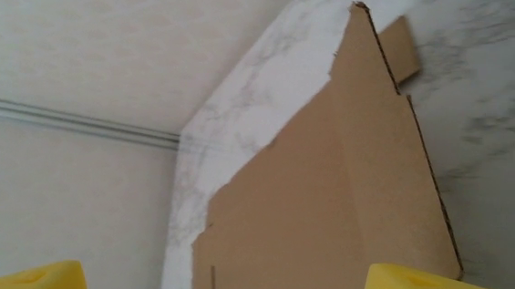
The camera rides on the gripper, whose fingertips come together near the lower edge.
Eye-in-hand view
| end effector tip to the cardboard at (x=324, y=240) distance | 17.2 cm. |
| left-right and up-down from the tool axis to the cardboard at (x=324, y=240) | 6.8 cm right / 9.4 cm down. |
